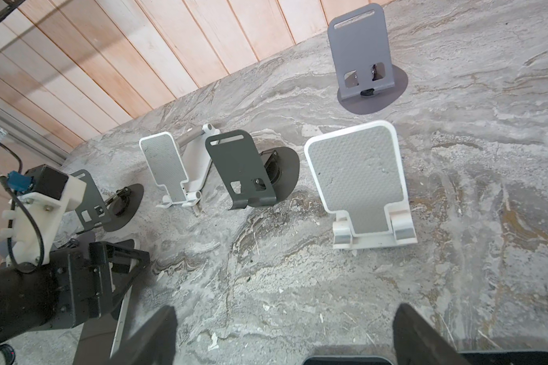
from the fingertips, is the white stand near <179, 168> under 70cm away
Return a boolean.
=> True
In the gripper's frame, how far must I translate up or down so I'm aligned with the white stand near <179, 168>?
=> 7.4cm down
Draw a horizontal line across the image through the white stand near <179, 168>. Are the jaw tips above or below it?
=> Below
